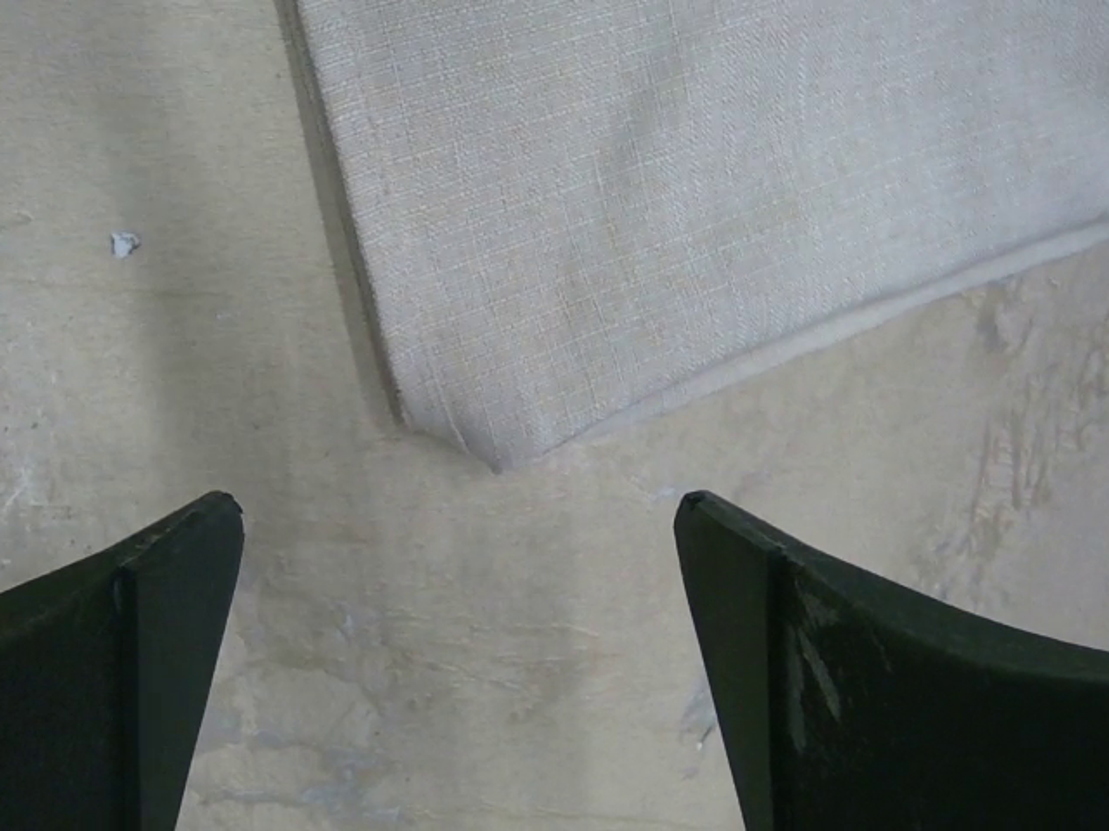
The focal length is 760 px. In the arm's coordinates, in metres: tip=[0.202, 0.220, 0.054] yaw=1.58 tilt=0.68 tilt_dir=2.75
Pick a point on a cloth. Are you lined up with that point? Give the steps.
Cloth: at (669, 186)
Spot straight below the gripper: (404, 439)
Gap right in the picture ≈ 0.071 m
Gap up in the picture ≈ 0.062 m
Picture right, in the arm's axes = (cos(yaw), sin(yaw)) = (cos(1.58), sin(1.58)) = (-0.009, 1.000)
Picture up, in the arm's axes = (-sin(yaw), cos(yaw)) = (-1.000, -0.009)
Move = gap right × picture right + gap up × picture up = 0.071 × (-0.009, 1.000) + 0.062 × (-1.000, -0.009) = (-0.063, 0.070) m
Target = tip + move = (0.202, 0.220) + (-0.063, 0.070) = (0.139, 0.290) m
Distance to move = √((-0.063)² + 0.070²) = 0.094 m
Lined up (within 0.02 m)? 0.094 ≥ 0.02, so no
